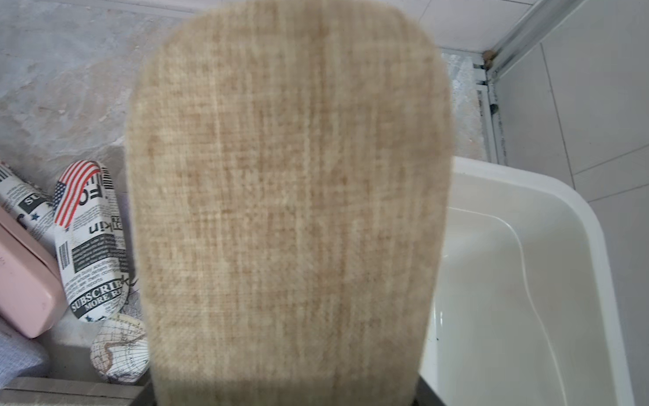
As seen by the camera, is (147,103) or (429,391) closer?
(147,103)

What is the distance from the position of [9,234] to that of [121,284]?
0.424ft

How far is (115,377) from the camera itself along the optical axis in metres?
0.263

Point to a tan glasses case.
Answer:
(284, 191)

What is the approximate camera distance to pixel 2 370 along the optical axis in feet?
0.772

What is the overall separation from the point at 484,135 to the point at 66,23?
2.123 feet

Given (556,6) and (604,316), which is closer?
(604,316)

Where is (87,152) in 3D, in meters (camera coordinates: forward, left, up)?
(0.340, 0.307, 0.060)

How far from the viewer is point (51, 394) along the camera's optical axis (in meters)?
0.236

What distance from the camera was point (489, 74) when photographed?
1.726ft

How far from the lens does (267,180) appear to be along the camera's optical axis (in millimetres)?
52

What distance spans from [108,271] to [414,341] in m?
0.286

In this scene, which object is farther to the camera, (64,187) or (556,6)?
(556,6)

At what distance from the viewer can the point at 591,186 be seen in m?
0.396

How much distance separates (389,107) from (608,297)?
10.73 inches

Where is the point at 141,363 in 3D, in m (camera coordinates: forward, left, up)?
(0.264, 0.176, -0.143)

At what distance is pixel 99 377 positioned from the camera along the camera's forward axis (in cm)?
28.3

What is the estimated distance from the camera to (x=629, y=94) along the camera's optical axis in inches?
14.36
